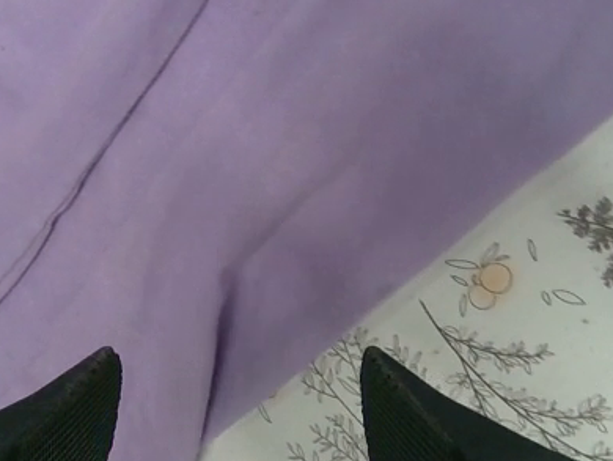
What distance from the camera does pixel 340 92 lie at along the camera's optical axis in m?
0.22

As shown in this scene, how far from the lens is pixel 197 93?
9.18 inches

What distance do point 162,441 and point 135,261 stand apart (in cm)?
7.8

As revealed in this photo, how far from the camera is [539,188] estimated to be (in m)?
0.20

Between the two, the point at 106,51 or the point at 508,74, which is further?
the point at 106,51

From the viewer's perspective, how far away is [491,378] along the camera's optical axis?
8.15 inches

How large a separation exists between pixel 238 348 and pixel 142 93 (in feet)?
0.35

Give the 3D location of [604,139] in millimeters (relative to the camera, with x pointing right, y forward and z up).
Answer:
(87, 191, 26)

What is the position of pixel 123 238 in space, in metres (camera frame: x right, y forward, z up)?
(-0.076, 0.251, -0.003)

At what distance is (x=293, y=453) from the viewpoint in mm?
234

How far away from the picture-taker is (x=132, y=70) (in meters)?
0.24

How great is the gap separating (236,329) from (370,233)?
6.5 cm

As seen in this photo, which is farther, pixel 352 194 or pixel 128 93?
pixel 128 93

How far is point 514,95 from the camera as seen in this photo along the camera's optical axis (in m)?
0.20

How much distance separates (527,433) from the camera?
20.5 cm

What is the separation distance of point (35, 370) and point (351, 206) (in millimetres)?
170

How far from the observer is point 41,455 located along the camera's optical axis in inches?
3.40

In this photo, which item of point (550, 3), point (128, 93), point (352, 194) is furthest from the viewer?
point (128, 93)

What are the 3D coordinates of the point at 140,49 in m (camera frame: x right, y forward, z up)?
(-0.064, 0.240, 0.070)

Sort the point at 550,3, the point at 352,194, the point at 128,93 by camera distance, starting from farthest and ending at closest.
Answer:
the point at 128,93
the point at 352,194
the point at 550,3

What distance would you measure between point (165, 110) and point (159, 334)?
0.09m

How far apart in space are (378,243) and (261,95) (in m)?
0.07
